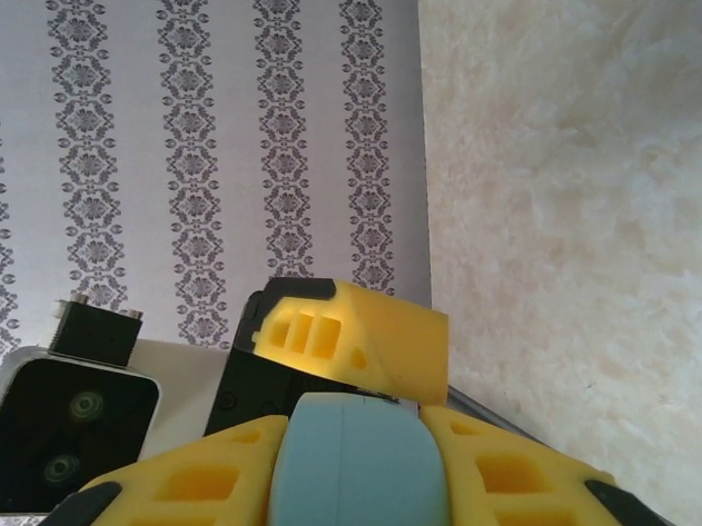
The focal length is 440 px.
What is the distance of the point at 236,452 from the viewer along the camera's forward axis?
2.83 inches

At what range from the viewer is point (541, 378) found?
43.4 centimetres

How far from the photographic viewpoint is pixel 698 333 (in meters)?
0.283

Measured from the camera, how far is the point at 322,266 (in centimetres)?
69.4

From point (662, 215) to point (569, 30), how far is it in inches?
7.21

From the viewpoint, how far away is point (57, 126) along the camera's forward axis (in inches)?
23.13

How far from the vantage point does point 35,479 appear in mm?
122

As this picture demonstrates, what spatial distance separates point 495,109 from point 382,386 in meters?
0.456

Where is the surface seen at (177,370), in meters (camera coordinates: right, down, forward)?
(-0.060, 0.037, 0.150)

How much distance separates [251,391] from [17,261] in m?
0.598

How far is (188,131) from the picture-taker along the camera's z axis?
2.084 feet

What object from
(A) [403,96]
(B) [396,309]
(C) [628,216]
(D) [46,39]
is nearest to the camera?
(B) [396,309]

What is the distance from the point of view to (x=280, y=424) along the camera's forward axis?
0.271 feet

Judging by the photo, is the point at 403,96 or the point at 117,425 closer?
the point at 117,425

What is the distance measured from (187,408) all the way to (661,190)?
0.327m

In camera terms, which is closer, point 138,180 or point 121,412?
point 121,412

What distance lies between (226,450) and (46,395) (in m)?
0.090

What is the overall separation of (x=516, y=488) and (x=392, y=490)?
0.074 ft

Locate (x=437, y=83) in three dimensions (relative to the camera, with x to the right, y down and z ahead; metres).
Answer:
(0.120, -0.248, 0.606)

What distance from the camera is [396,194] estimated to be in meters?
0.722

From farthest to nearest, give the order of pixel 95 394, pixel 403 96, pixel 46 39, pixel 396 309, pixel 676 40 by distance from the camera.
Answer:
pixel 403 96 > pixel 46 39 > pixel 676 40 > pixel 95 394 > pixel 396 309

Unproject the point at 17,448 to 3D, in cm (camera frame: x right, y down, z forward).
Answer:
(-9.4, 5.2, 12.1)

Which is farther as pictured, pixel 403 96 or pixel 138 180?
pixel 403 96
